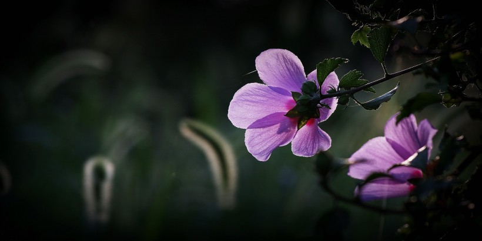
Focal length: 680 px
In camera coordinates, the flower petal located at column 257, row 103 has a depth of 512 millimetres.
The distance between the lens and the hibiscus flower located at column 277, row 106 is 518 millimetres.
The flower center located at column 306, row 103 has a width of 27 millimetres.
